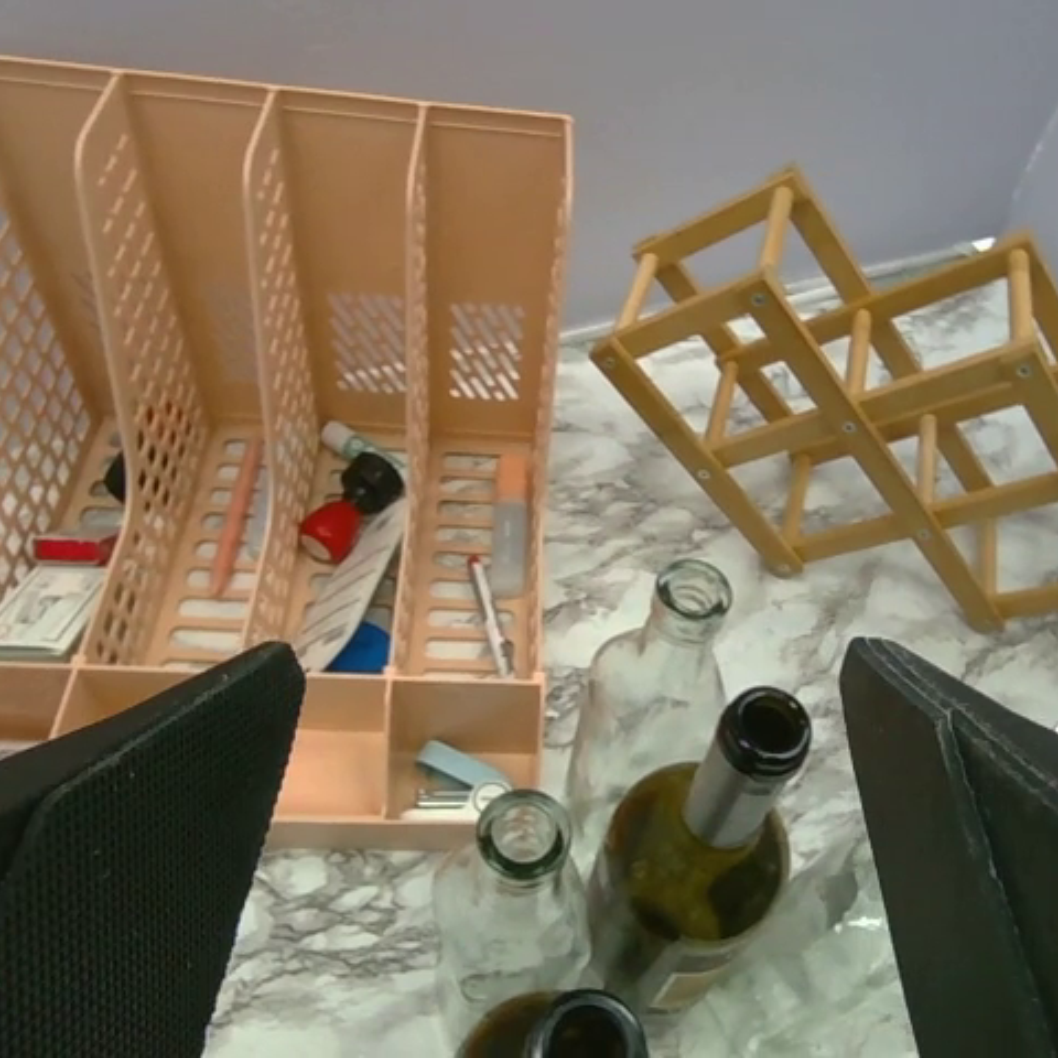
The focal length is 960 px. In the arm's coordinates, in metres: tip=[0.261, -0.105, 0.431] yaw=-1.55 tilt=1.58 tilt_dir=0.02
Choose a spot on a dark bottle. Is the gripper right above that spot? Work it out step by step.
Dark bottle: pixel (589, 1015)
Where the gripper would land: (499, 1028)
Error right in the picture ≈ 0.019 m
Error up in the picture ≈ -0.018 m
Picture right, in the arm's axes = (cos(yaw), sin(yaw)) = (cos(-1.55), sin(-1.55)) = (0.021, -1.000)
Picture up, in the arm's axes = (-sin(yaw), cos(yaw)) = (1.000, 0.021)
Move = error right × picture right + error up × picture up = 0.019 × (0.021, -1.000) + (-0.018) × (1.000, 0.021) = (-0.018, -0.019) m
New position = tip + move = (0.261, -0.105) + (-0.018, -0.019) = (0.243, -0.124) m
Length of the move = √((-0.018)² + (-0.019)²) = 0.026 m
Lined up (within 0.02 m)? 0.026 ≥ 0.02, so no
